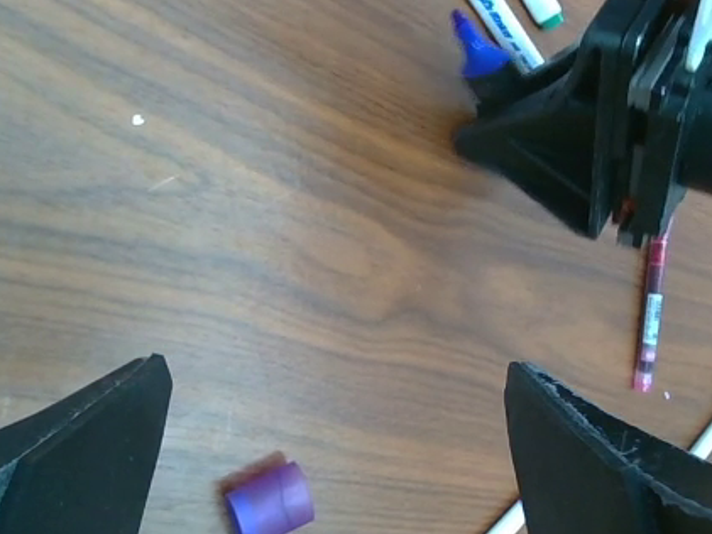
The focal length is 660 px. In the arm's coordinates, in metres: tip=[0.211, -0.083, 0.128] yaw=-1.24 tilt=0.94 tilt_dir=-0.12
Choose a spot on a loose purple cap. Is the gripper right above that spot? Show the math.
Loose purple cap: at (269, 501)
Going straight down, the gripper lands at: (182, 326)
Error right in the picture ≈ 0.031 m
Error up in the picture ≈ -0.071 m
Picture right, in the arm's axes = (cos(yaw), sin(yaw)) = (cos(-1.24), sin(-1.24)) = (0.325, -0.946)
Picture up, in the arm's axes = (-sin(yaw), cos(yaw)) = (0.946, 0.325)
Move = error right × picture right + error up × picture up = 0.031 × (0.325, -0.946) + (-0.071) × (0.946, 0.325) = (-0.057, -0.052) m
Goal = tip + move = (0.211, -0.083) + (-0.057, -0.052) = (0.154, -0.135) m
Distance to move = √((-0.057)² + (-0.052)²) = 0.077 m
Lined up (within 0.02 m)? 0.077 ≥ 0.02, so no
